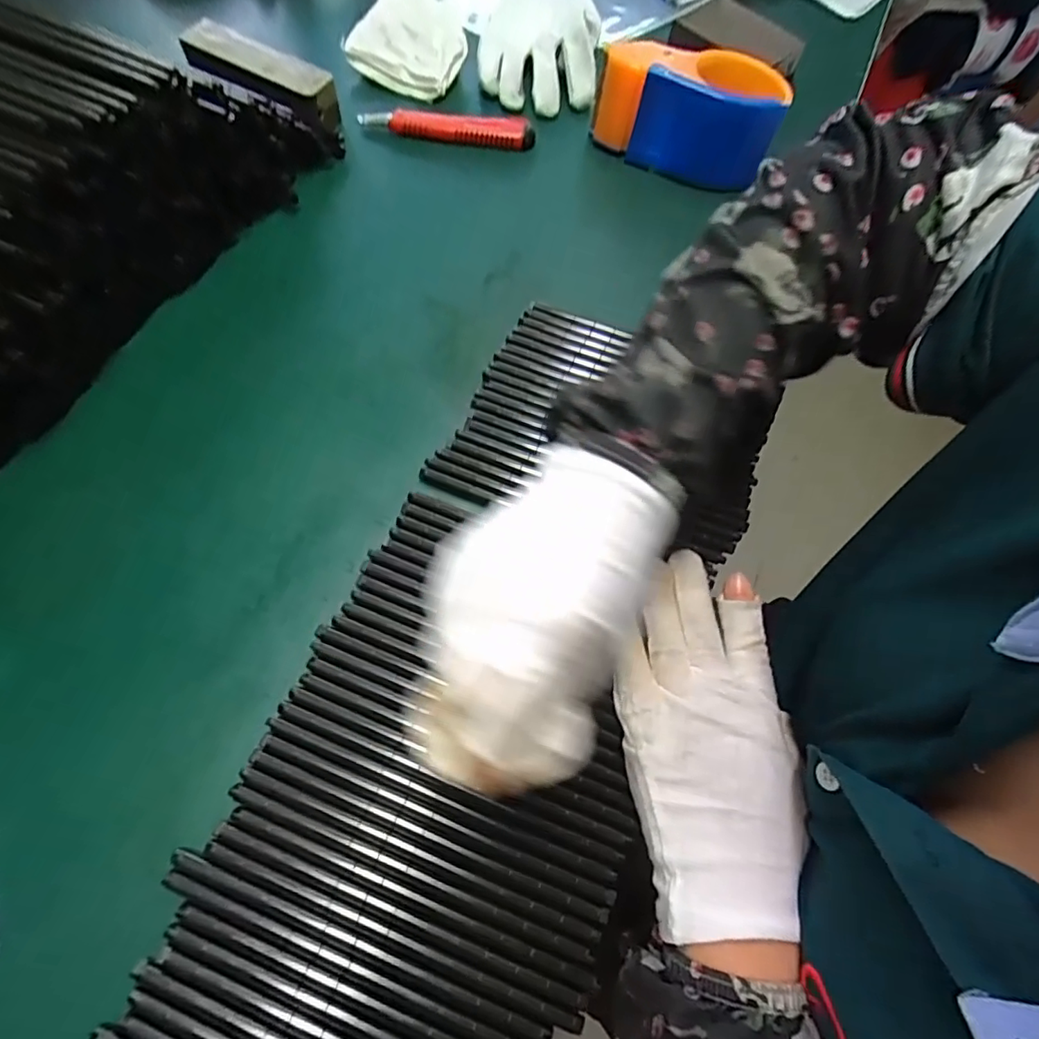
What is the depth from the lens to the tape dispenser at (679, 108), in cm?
41.6
